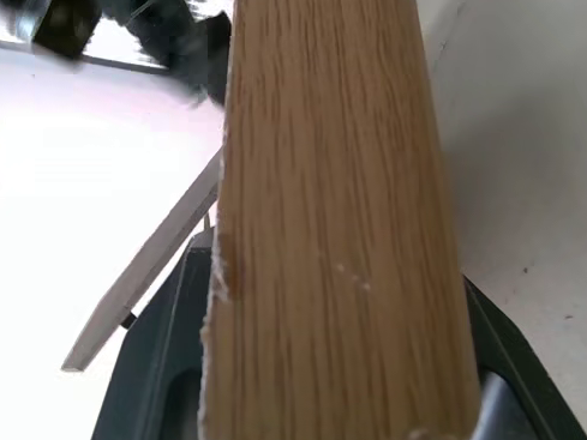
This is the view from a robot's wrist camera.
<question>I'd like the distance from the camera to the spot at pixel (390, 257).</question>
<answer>0.061 meters.</answer>
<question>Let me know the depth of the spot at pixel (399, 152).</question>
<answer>0.068 meters.</answer>
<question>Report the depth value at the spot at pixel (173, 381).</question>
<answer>0.061 meters.</answer>
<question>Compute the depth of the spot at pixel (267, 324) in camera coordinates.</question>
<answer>0.058 meters.</answer>
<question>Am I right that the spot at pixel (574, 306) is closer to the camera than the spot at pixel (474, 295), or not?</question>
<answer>No.</answer>
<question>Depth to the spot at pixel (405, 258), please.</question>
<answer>0.062 meters.</answer>
